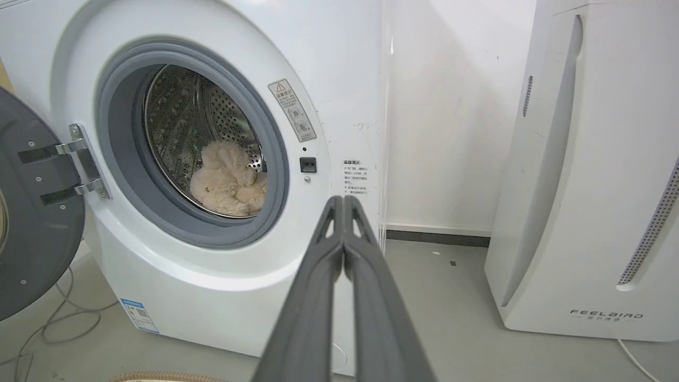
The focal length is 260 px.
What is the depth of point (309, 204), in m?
0.387
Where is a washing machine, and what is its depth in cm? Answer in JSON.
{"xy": [142, 109], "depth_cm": 47.1}
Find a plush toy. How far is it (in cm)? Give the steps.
Location: (227, 184)
Edge pixels: (219, 212), (243, 149)
Span in pixels = √((243 - 219)² + (212 - 149)²) = 67 px
Actual span ≈ 15.3 cm
Distance from the camera = focal length × actual span / span in pixels = 260 × 15.3 / 67 = 59.4 cm
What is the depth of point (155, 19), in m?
0.321
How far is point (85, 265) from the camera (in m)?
0.967
